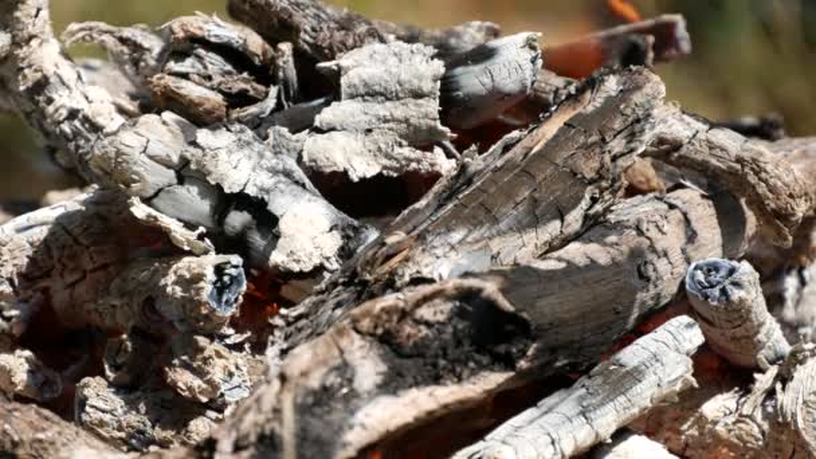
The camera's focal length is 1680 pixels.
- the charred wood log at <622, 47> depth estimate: 40.0 inches
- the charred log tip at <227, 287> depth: 29.9 inches
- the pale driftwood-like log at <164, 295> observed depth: 30.7 inches
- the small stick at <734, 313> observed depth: 31.0 inches
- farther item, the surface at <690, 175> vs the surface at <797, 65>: the surface at <797, 65>
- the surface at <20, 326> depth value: 34.0 inches
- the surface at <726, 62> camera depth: 54.4 inches
